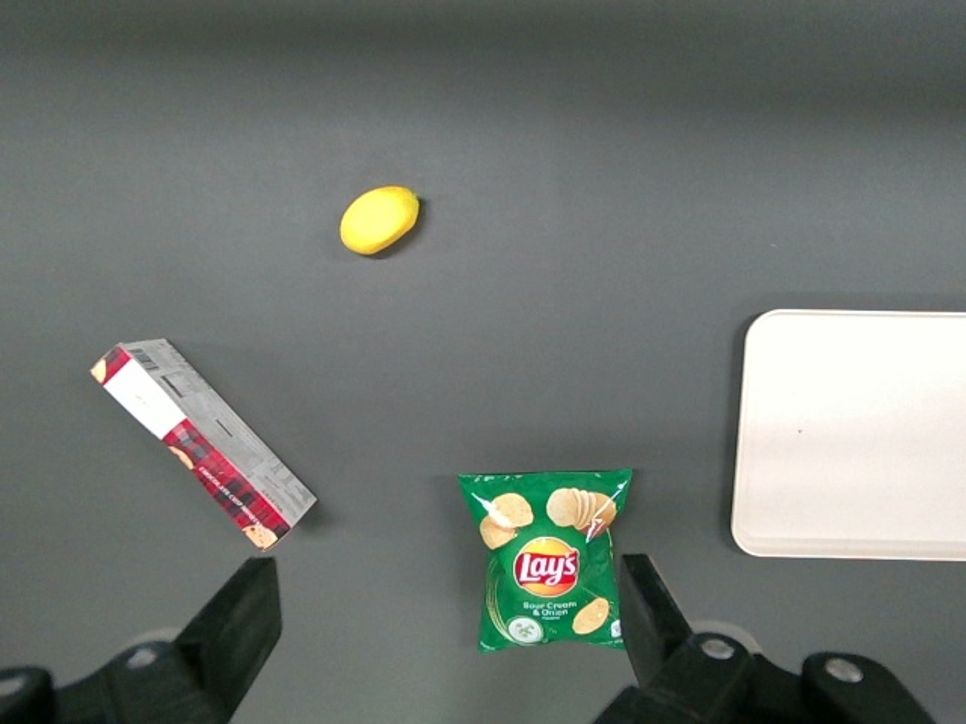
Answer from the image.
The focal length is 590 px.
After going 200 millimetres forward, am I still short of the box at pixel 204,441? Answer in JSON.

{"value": true}

